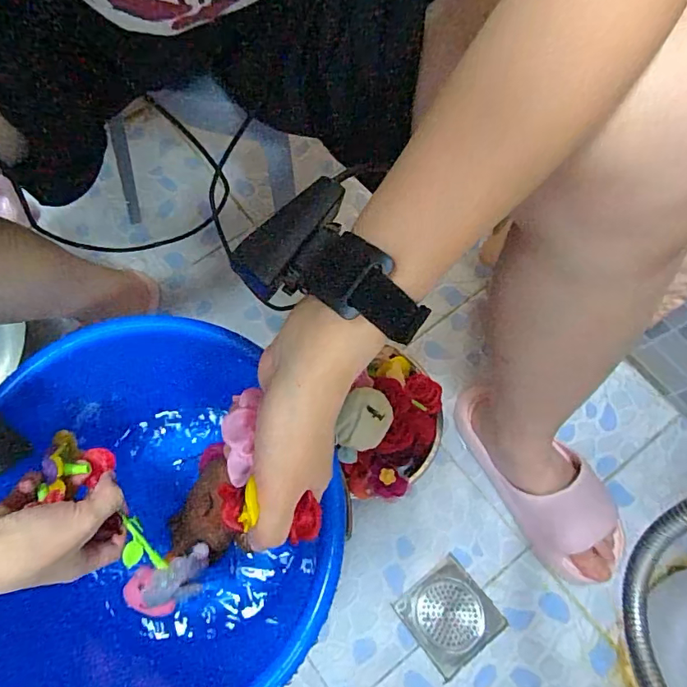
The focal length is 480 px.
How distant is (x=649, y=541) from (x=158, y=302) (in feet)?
2.038

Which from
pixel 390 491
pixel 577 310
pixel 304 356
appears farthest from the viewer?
pixel 390 491

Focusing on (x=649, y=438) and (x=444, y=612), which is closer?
(x=444, y=612)

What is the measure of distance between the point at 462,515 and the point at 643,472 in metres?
0.246

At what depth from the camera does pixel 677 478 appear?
672 millimetres

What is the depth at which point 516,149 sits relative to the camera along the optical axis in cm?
22.3

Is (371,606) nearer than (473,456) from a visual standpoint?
Yes

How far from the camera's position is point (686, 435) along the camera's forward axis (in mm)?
697

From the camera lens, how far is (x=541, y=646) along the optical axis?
59.3 centimetres

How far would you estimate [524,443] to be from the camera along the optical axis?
1.752 ft

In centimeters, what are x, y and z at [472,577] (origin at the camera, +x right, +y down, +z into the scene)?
(15.7, 29.6, 61.1)

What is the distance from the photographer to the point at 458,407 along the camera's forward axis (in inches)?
26.84

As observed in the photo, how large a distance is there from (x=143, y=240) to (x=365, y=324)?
62.3 centimetres

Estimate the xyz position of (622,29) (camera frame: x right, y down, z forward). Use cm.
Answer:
(10.7, -12.2, 20.7)

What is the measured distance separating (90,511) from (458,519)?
481 mm

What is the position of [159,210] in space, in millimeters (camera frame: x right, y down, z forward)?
(-301, -209, 748)

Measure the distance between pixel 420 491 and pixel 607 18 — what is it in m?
0.544

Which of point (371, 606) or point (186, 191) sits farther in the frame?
point (186, 191)

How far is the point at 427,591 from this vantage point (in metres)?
0.601

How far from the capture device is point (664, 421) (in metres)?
0.704

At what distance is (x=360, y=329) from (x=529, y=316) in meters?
0.199

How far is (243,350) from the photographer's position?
1.371 ft

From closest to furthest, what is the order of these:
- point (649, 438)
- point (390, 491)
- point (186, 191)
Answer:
point (390, 491), point (649, 438), point (186, 191)
